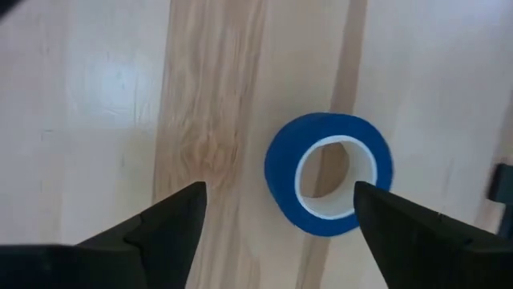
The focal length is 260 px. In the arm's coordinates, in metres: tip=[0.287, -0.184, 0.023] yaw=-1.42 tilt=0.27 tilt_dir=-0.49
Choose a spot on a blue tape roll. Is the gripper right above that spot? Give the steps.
Blue tape roll: pixel (282, 183)
Going straight down, the gripper lands at: (271, 179)
Error right in the picture ≈ 0.005 m
Error up in the picture ≈ -0.002 m
Picture right, in the arm's axes = (cos(yaw), sin(yaw)) = (cos(-1.42), sin(-1.42)) = (0.150, -0.989)
Picture up, in the arm's axes = (-sin(yaw), cos(yaw)) = (0.989, 0.150)
Move = error right × picture right + error up × picture up = 0.005 × (0.150, -0.989) + (-0.002) × (0.989, 0.150) = (-0.001, -0.005) m
Target = tip + move = (0.287, -0.184) + (-0.001, -0.005) = (0.286, -0.189) m
Distance to move = √((-0.001)² + (-0.005)²) = 0.005 m
Lined up (within 0.02 m)? 0.005 < 0.02, so yes
